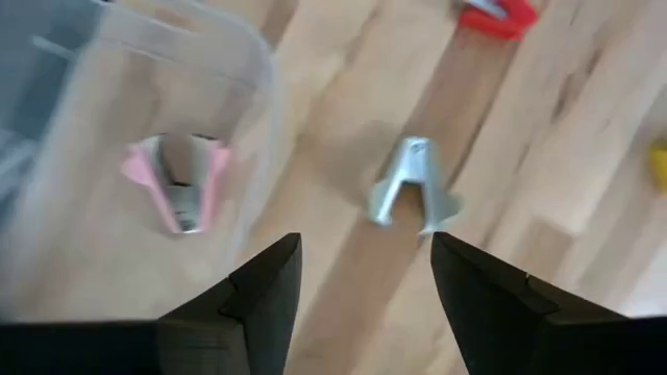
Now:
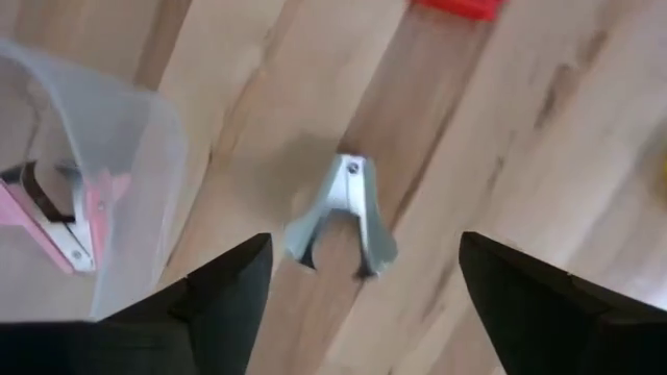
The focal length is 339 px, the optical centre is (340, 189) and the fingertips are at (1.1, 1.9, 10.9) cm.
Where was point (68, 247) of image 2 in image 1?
[179, 209]
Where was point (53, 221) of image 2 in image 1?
[172, 185]
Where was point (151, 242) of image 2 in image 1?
[241, 209]
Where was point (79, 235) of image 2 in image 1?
[189, 199]
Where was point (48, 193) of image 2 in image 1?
[170, 161]
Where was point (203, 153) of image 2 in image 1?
[291, 135]
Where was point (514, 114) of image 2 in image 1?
[535, 110]
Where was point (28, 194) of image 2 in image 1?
[159, 161]
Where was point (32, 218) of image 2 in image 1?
[159, 181]
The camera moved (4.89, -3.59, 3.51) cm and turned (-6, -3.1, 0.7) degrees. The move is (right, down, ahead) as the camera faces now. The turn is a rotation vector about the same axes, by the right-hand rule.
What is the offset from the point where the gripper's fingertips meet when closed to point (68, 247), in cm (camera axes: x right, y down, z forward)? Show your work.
Same point in image 1: (179, 209)
Lens distortion: small
Corrected for the turn = (179, 209) rotated by (6, 3.1, -0.7) degrees = (201, 175)
Disparity in x = 201 − 68 = 133 px
Pixels from centre = 201 − 340 = -139 px
Depth = (focal length × move right − pixels from centre × move ahead) / disparity = (339 × 4.89 − (-139) × 3.51) / 133 = (1657.71 − (-487.89)) / 133 = 2145.6 / 133 = 16.1 cm
Right of the camera ≈ -13.1 cm
Down from the camera ≈ 2.8 cm
From the fingertips = (right, down, depth) − fingertips = (-13.1, 2.8, 16.1) − (1.1, 1.9, 10.9) = (-14.2, 0.9, 5.2) cm
Would the fingertips close on that exact spot? no
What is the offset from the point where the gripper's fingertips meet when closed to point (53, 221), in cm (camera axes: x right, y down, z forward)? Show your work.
Same point in image 1: (172, 185)
Lens distortion: small
Corrected for the turn = (172, 185) rotated by (6, 3.1, -0.7) degrees = (193, 152)
Disparity in x = 193 − 53 = 140 px
Pixels from centre = 193 − 340 = -147 px
Depth = (focal length × move right − pixels from centre × move ahead) / disparity = (339 × 4.89 − (-147) × 3.51) / 140 = (1657.71 − (-515.97)) / 140 = 2173.68 / 140 = 15.5 cm
Right of the camera ≈ -13.3 cm
Down from the camera ≈ 1.5 cm
From the fingertips = (right, down, depth) − fingertips = (-13.3, 1.5, 15.5) − (1.1, 1.9, 10.9) = (-14.4, -0.4, 4.6) cm
Would the fingertips close on that exact spot? no
